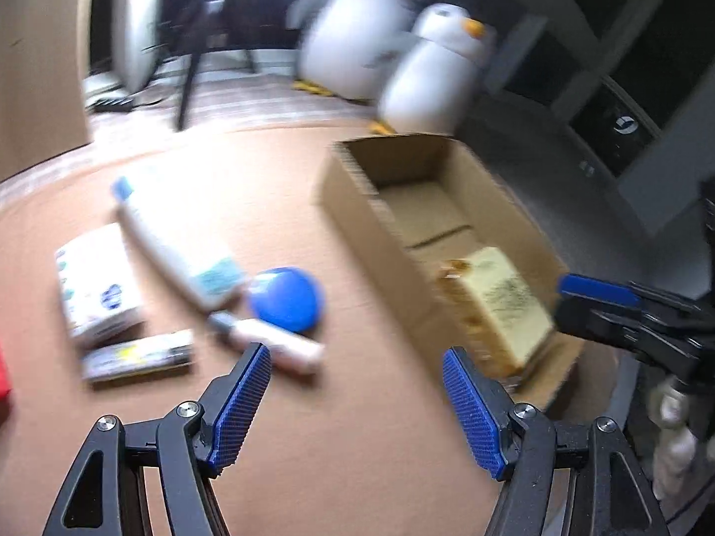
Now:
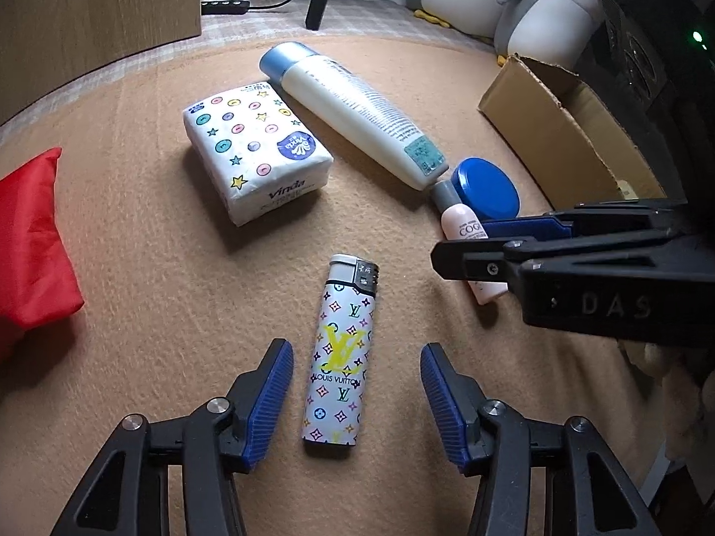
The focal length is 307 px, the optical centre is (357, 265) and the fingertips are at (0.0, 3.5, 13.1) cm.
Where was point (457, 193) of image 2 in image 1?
[251, 308]
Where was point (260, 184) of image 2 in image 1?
[89, 326]
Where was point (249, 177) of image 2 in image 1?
[82, 321]
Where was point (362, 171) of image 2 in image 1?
[171, 296]
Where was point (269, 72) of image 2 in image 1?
[119, 199]
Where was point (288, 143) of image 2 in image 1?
[107, 295]
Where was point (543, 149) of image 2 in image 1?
[362, 242]
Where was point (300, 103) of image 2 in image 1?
[132, 236]
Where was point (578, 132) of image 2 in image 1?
[383, 225]
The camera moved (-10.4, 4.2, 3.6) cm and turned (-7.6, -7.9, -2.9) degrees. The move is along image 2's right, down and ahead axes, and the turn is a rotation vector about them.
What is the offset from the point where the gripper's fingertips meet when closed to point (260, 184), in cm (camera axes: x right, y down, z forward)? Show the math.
Match in image 1: (89, 326)
Lens distortion: too large to triangulate
Depth: about 12.0 cm
Right of the camera: about -4.0 cm
Down from the camera: about -3.4 cm
From the fingertips = (right, down, depth) - fingertips = (-4.0, -3.4, 12.0) - (0.0, 3.5, 13.1) = (-4.0, -6.9, -1.1) cm
Between the fingers? no
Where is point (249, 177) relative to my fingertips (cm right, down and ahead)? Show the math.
Match in image 1: (82, 321)
Lens distortion: too large to triangulate
Depth: about 11.9 cm
Right of the camera: about -4.5 cm
Down from the camera: about -3.7 cm
From the fingertips = (right, down, depth) - fingertips = (-4.5, -3.7, 11.9) - (0.0, 3.5, 13.1) = (-4.5, -7.2, -1.2) cm
Between the fingers? no
